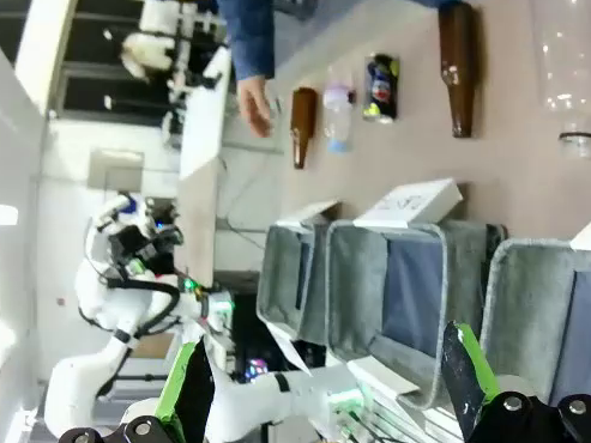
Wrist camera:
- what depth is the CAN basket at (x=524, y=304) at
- about 0.40 metres
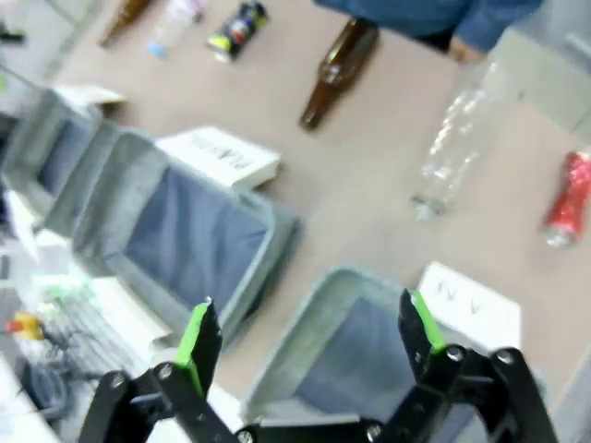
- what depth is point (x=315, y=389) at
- about 0.40 metres
